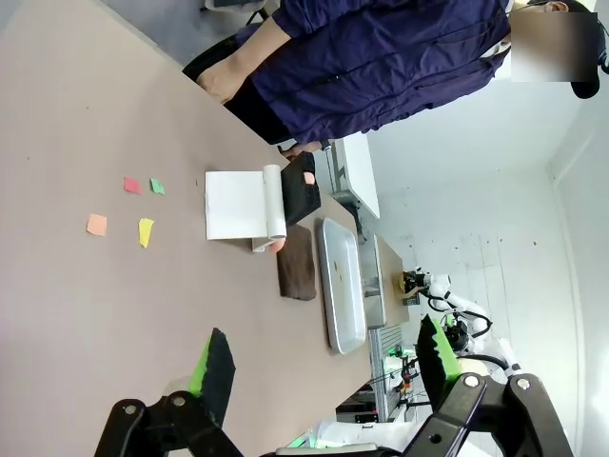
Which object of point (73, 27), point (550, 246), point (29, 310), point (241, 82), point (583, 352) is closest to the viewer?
point (29, 310)

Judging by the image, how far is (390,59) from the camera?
2.161 feet

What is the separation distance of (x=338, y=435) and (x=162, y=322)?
842 mm

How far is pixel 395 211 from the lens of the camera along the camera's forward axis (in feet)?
14.912

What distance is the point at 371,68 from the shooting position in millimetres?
675

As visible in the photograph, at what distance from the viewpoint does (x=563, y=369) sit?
321.4 cm

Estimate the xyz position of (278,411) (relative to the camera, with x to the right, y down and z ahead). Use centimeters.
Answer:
(-5.7, 28.5, 54.5)

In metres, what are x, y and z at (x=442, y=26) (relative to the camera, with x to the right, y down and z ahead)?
(0.272, -0.456, 0.577)

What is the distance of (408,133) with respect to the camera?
3097 millimetres

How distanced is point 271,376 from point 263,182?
318mm

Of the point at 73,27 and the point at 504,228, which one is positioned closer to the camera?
the point at 73,27

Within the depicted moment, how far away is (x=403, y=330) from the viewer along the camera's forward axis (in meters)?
3.338

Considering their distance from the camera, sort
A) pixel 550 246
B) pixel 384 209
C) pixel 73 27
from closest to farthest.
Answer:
pixel 73 27, pixel 550 246, pixel 384 209

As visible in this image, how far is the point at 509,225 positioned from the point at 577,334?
1.637 meters

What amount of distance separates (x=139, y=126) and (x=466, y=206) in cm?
433.5

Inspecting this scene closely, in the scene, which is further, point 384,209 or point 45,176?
point 384,209

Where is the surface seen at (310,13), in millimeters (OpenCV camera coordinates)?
(-2, -444, 556)

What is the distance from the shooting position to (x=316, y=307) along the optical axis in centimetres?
78.4

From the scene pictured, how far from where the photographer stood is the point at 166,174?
396 millimetres

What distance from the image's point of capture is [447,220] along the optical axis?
4.194 meters

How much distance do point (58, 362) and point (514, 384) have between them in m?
0.316

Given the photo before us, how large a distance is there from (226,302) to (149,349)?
0.159 meters
